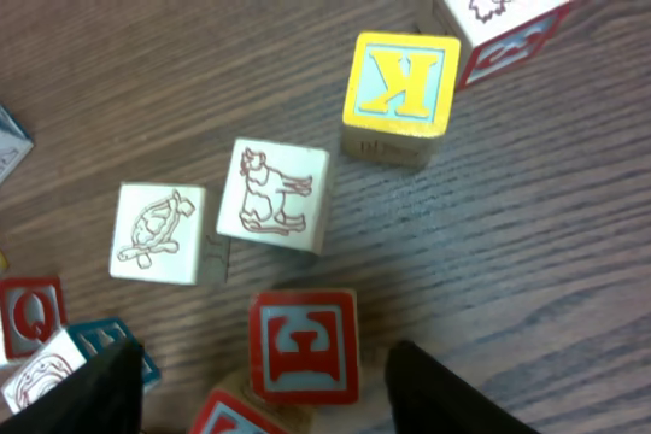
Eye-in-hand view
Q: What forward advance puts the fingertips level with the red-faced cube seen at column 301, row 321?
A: Approx. 1.4 cm.
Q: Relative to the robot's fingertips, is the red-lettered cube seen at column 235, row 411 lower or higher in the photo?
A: Lower.
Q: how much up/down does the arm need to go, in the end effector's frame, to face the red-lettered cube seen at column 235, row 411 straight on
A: 2.3 cm down.
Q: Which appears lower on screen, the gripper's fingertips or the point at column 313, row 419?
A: The point at column 313, row 419.
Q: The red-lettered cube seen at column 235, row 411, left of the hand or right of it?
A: Left.
